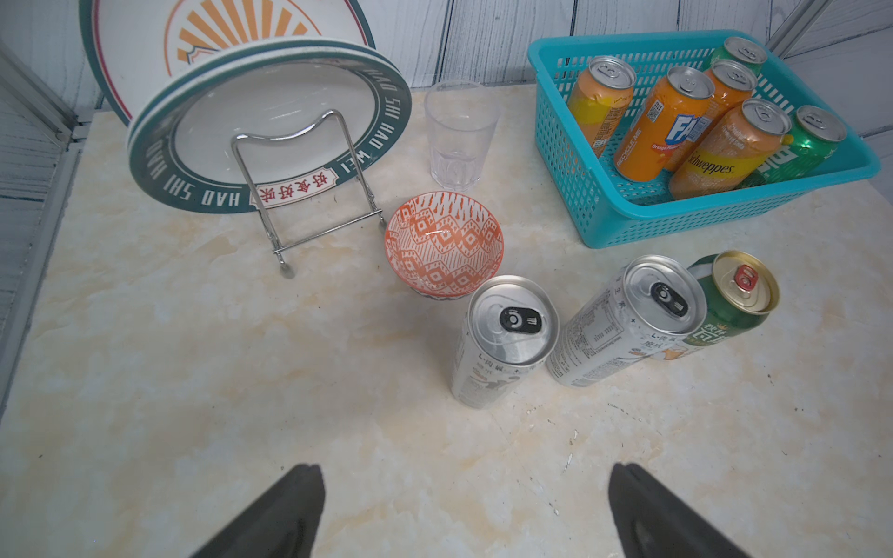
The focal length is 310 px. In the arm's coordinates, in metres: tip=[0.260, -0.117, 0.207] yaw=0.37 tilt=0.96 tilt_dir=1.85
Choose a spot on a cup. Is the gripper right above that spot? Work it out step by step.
Cup: at (454, 142)
Where the gripper would land: (431, 471)
Offset right in the image ≈ 0.012 m
Offset up in the image ≈ 0.288 m
Image right, in the arm's axes = (cos(yaw), sin(yaw)) = (cos(0.37), sin(0.37)) = (0.932, 0.362)
Image up, in the arm's axes = (-sin(yaw), cos(yaw)) = (-0.362, 0.932)
Move = offset right × image right + offset up × image up = 0.012 × (0.932, 0.362) + 0.288 × (-0.362, 0.932) = (-0.093, 0.273) m
Target = tip + move = (0.260, -0.117) + (-0.093, 0.273) = (0.167, 0.156) m
Length of the move = √((-0.093)² + 0.273²) = 0.288 m
Lined up (within 0.02 m)? 0.288 ≥ 0.02, so no
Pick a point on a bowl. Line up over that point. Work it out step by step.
Bowl: at (444, 233)
Where the gripper would land: (431, 471)
Offset right in the image ≈ 0.007 m
Offset up in the image ≈ 0.218 m
Image right, in the arm's axes = (cos(yaw), sin(yaw)) = (cos(0.37), sin(0.37)) = (0.932, 0.362)
Image up, in the arm's axes = (-sin(yaw), cos(yaw)) = (-0.362, 0.932)
Move = offset right × image right + offset up × image up = 0.007 × (0.932, 0.362) + 0.218 × (-0.362, 0.932) = (-0.072, 0.206) m
Target = tip + move = (0.260, -0.117) + (-0.072, 0.206) = (0.188, 0.089) m
Length of the move = √((-0.072)² + 0.206²) = 0.218 m
Lined up before moving (within 0.02 m)? 0.218 ≥ 0.02, so no
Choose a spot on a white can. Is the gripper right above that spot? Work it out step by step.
White can: at (649, 307)
Where the gripper would land: (431, 471)
Offset right in the image ≈ 0.126 m
Offset up in the image ≈ 0.084 m
Image right, in the arm's axes = (cos(yaw), sin(yaw)) = (cos(0.37), sin(0.37)) = (0.932, 0.362)
Image up, in the arm's axes = (-sin(yaw), cos(yaw)) = (-0.362, 0.932)
Move = offset right × image right + offset up × image up = 0.126 × (0.932, 0.362) + 0.084 × (-0.362, 0.932) = (0.087, 0.124) m
Target = tip + move = (0.260, -0.117) + (0.087, 0.124) = (0.347, 0.007) m
Length of the move = √(0.087² + 0.124²) = 0.151 m
Lined up (within 0.02 m)? 0.151 ≥ 0.02, so no
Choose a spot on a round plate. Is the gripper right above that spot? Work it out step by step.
Round plate: at (147, 41)
Where the gripper would land: (431, 471)
Offset right in the image ≈ -0.205 m
Offset up in the image ≈ 0.241 m
Image right, in the arm's axes = (cos(yaw), sin(yaw)) = (cos(0.37), sin(0.37)) = (0.932, 0.362)
Image up, in the arm's axes = (-sin(yaw), cos(yaw)) = (-0.362, 0.932)
Move = offset right × image right + offset up × image up = -0.205 × (0.932, 0.362) + 0.241 × (-0.362, 0.932) = (-0.278, 0.150) m
Target = tip + move = (0.260, -0.117) + (-0.278, 0.150) = (-0.018, 0.033) m
Length of the move = √((-0.278)² + 0.150²) = 0.316 m
Lined up (within 0.02 m)? 0.316 ≥ 0.02, so no
